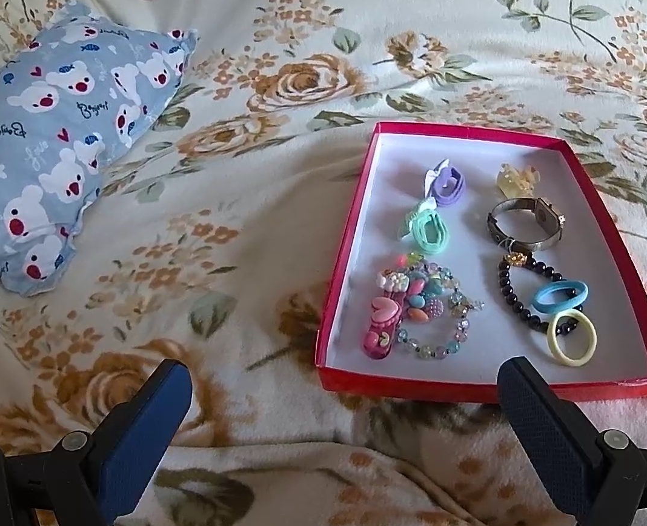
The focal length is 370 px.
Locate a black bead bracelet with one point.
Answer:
(526, 291)

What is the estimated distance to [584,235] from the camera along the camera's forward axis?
0.841 feet

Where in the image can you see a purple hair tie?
[444,185]

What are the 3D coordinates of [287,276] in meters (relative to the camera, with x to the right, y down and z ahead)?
(-0.028, 0.011, 0.289)

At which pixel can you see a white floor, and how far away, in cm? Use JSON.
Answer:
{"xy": [581, 240], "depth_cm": 25.4}

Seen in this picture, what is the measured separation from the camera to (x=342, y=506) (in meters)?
0.175

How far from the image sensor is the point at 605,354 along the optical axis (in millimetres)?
183

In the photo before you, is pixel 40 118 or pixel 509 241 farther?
pixel 40 118

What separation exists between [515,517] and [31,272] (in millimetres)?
496

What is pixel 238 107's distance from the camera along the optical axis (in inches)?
22.20

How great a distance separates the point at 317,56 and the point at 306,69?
30mm

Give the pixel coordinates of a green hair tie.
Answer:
[429,230]

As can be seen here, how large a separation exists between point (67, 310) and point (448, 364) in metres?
0.351

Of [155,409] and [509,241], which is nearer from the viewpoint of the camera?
[155,409]

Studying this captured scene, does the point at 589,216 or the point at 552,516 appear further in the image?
the point at 589,216

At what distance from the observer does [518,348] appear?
0.672 ft

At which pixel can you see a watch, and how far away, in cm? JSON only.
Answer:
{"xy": [526, 220], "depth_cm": 28.2}

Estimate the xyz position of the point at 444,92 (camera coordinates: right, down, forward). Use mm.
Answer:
(184, -263, 513)

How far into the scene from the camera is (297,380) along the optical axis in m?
0.236

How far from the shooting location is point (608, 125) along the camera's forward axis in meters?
0.389

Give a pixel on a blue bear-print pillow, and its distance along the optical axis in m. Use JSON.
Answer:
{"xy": [29, 166], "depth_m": 0.334}

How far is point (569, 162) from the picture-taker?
31.6cm

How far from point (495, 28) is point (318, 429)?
2.063 ft
